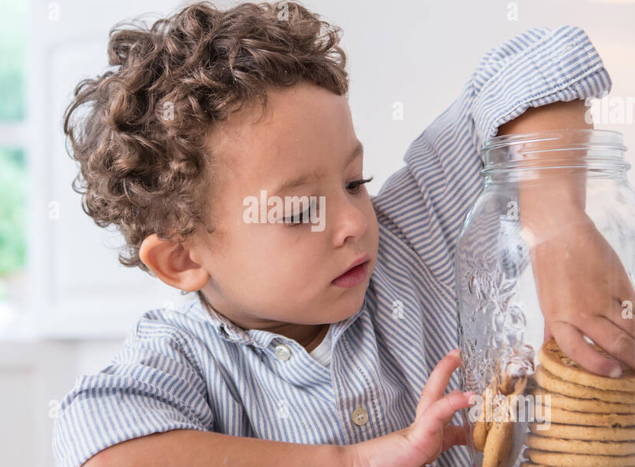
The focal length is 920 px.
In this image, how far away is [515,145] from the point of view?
0.60 m

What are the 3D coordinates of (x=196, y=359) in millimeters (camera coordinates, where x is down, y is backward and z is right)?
(104, -751, -99)

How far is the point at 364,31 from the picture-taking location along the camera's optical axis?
2495mm

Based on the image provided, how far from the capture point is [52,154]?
234cm

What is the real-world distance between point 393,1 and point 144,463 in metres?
2.10

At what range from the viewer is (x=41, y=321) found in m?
2.39

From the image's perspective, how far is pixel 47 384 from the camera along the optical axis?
2508 mm

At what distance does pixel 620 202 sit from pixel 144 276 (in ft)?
5.73

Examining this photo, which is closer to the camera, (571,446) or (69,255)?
(571,446)

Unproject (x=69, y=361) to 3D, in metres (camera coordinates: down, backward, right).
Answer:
(0.35, -2.50, -0.68)

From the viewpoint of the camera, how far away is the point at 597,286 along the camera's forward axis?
57 cm

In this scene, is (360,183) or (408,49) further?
(408,49)

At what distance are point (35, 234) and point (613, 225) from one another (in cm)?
209

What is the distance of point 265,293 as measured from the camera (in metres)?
0.74

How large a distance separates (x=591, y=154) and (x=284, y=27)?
13.5 inches

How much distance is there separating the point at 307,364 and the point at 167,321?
0.13m

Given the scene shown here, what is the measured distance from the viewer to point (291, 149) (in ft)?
2.39

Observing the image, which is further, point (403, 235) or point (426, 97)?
point (426, 97)

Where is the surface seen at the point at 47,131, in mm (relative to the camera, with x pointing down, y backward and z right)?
(-261, -2328, -689)

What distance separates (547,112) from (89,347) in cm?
191

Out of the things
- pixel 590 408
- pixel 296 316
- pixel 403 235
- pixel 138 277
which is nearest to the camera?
pixel 590 408

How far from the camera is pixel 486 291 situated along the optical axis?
620 mm

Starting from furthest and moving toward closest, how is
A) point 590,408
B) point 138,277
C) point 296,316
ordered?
point 138,277 > point 296,316 > point 590,408
